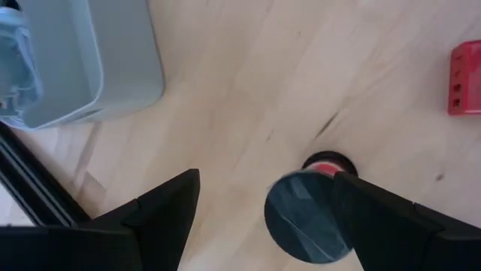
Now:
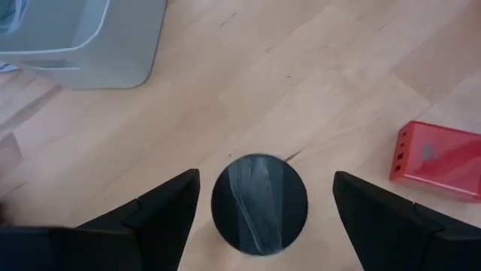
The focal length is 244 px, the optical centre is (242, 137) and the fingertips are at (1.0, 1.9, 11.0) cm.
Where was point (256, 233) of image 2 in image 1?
[316, 244]
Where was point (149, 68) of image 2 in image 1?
[162, 77]
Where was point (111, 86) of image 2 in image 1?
[138, 107]
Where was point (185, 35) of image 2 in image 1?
[178, 27]
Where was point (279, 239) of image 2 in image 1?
[343, 243]
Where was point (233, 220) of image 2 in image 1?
[291, 236]
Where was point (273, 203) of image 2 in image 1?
[320, 210]
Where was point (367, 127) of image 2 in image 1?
[407, 61]
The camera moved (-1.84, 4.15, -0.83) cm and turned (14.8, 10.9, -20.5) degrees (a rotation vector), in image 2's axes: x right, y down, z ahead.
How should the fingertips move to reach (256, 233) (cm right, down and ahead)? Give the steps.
In image 1: (316, 244)
Lens distortion: small
Corrected for the turn = (316, 244) rotated by (-14.8, -10.9, 20.5) degrees = (217, 340)
Shift in y = 340 - 233 = 107 px
Pixels from centre = 340 - 137 = 203 px
Depth = (focal length × move down - pixels from centre × move ahead) / shift = (244 × 4.15 - 203 × (-0.83)) / 107 = (1012.6 - (-168.49)) / 107 = 1181.09 / 107 = 11.0 cm
Right of the camera = (x - centre x) × depth / focal length = (256 - 242) × 11.0 / 244 = 0.6 cm
Down from the camera = (y - centre y) × depth / focal length = (233 - 137) × 11.0 / 244 = 4.3 cm
Offset = (right, down, depth) - fingertips = (0.6, 4.3, 11.0) - (1.0, 1.9, 11.0) = (-0.4, 2.4, 0.0) cm
If I closed now, would that point be between the fingertips? no
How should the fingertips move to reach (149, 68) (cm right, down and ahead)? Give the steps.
In image 1: (162, 77)
Lens distortion: small
Corrected for the turn = (162, 77) rotated by (-14.8, -10.9, 20.5) degrees = (129, 105)
Shift in y = 105 - 68 = 37 px
Pixels from centre = 105 - 137 = -32 px
Depth = (focal length × move down - pixels from centre × move ahead) / shift = (244 × 4.15 - (-32) × (-0.83)) / 37 = (1012.6 - 26.56) / 37 = 986.04 / 37 = 26.6 cm
Right of the camera = (x - centre x) × depth / focal length = (149 - 242) × 26.6 / 244 = -10.1 cm
Down from the camera = (y - centre y) × depth / focal length = (68 - 137) × 26.6 / 244 = -7.5 cm
Offset = (right, down, depth) - fingertips = (-10.1, -7.5, 26.6) - (1.0, 1.9, 11.0) = (-11.1, -9.4, 15.6) cm
If I closed now, would that point be between the fingertips? no
